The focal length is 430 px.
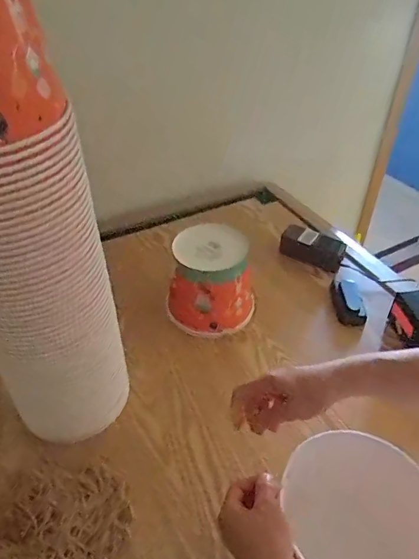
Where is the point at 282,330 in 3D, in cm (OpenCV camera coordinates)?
(13.1, 9.2, 77.7)

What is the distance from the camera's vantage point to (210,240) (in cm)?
75.0

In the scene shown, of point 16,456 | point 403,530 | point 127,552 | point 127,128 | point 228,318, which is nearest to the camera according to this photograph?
point 403,530

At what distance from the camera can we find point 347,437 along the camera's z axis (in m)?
0.48

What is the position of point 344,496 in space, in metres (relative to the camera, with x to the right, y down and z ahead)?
(0.139, 0.223, 0.446)

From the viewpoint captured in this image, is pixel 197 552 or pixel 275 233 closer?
pixel 197 552

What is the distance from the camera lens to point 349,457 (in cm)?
46.4

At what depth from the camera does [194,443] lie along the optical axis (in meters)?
0.62

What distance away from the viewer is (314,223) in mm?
1051

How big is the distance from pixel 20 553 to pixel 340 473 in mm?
358

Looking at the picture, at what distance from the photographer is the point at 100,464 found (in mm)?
569

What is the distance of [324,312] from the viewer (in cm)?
81.8

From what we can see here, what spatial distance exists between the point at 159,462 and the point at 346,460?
258 mm

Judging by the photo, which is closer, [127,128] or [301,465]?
[301,465]

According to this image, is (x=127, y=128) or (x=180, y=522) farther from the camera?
(x=127, y=128)

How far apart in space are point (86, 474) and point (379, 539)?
34.8 cm

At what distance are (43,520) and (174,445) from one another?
188 mm

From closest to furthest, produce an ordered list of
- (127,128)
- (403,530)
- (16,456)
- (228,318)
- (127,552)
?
(403,530), (127,552), (16,456), (228,318), (127,128)

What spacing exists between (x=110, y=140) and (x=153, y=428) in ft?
2.75

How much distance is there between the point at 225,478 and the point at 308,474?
0.17 meters

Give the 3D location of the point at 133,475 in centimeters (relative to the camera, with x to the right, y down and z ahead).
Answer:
(-10.1, 25.8, 57.1)

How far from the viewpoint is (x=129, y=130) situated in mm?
1185

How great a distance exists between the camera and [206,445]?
624 mm
